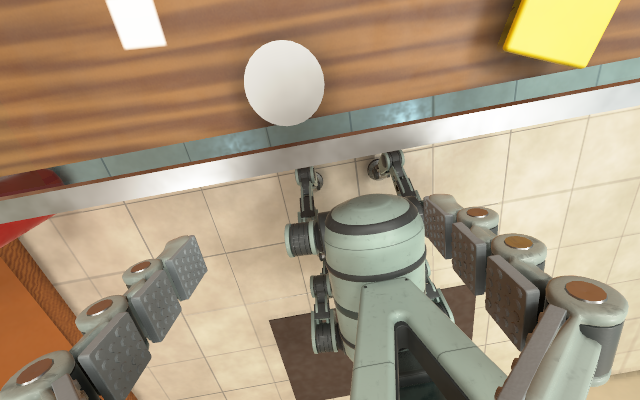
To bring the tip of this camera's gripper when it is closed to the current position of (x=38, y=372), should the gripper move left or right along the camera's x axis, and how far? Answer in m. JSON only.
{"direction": "left", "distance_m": 0.070}

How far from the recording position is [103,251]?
1.26 metres

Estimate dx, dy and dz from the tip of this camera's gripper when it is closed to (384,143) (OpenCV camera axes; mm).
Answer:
(71, -76, 147)

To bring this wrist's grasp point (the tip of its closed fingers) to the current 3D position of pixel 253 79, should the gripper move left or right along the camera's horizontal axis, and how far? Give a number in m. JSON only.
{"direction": "left", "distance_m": 0.057}

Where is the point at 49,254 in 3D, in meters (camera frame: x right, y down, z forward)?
(-1.179, 0.238, 1.251)

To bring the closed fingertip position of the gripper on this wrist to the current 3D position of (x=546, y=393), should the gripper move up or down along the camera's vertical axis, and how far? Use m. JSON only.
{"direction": "down", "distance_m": 0.017}

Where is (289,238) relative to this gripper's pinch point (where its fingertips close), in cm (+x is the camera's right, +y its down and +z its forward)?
(-7.3, 8.0, 58.4)

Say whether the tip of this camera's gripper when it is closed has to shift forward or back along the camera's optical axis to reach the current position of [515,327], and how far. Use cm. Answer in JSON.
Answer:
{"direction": "back", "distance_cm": 6.7}

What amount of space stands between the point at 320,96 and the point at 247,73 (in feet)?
0.23

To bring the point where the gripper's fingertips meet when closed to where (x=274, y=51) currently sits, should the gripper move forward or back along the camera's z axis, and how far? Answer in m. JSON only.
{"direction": "forward", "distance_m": 0.111}

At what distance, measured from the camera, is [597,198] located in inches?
52.26

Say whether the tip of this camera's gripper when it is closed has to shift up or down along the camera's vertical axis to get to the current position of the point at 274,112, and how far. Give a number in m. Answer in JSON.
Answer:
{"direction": "up", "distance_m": 0.104}

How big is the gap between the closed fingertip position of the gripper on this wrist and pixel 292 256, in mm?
617

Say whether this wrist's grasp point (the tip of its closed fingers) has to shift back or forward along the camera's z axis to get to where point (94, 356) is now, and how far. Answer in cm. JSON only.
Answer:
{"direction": "back", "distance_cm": 6.6}

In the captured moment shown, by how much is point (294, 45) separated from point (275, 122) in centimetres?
7.1

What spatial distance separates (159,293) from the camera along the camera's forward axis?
114mm

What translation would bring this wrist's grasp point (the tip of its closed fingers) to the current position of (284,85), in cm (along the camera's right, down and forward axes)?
(-2.9, -12.7, 12.4)

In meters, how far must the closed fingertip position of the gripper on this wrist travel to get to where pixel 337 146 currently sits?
0.16

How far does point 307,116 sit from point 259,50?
0.236 feet

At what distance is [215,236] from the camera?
50.03 inches
